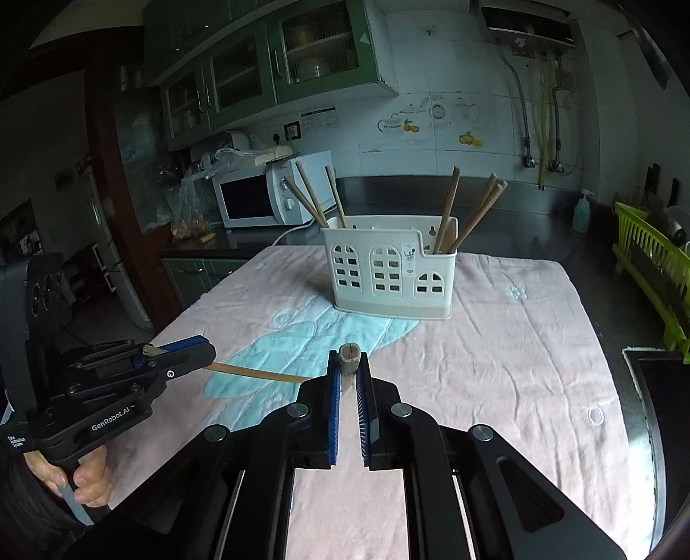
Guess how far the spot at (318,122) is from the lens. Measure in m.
approx. 1.019 m
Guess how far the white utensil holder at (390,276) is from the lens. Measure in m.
approx. 0.377 m
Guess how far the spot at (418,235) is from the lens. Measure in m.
approx. 0.329 m
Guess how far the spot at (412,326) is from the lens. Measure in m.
approx. 0.387 m
